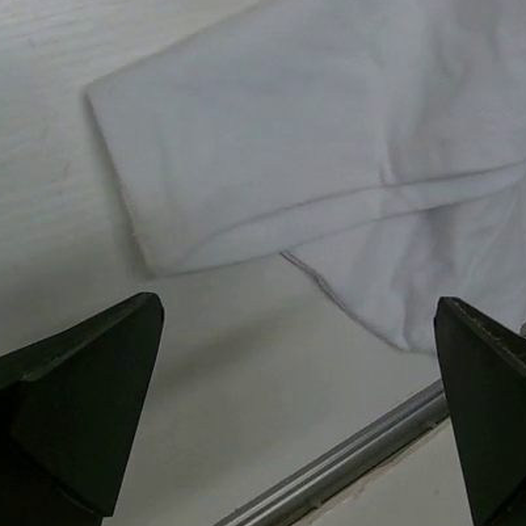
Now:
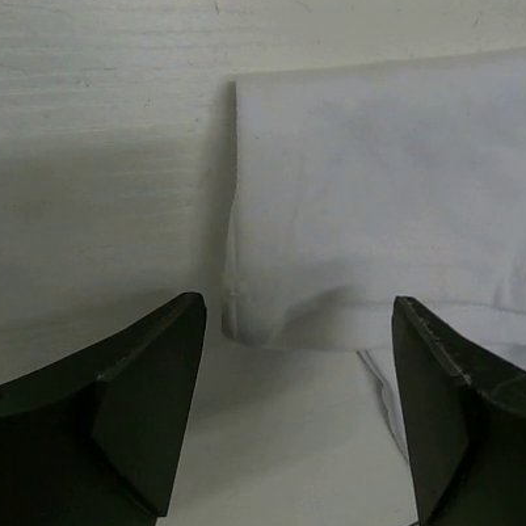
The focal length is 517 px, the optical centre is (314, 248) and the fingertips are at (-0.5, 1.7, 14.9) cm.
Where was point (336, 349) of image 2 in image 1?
[256, 256]
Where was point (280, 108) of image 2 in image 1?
[125, 97]
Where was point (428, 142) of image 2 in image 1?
[261, 79]
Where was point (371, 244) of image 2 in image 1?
[249, 168]
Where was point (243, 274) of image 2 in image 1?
[142, 221]
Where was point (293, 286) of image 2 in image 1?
[190, 219]
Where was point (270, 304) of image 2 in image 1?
[175, 237]
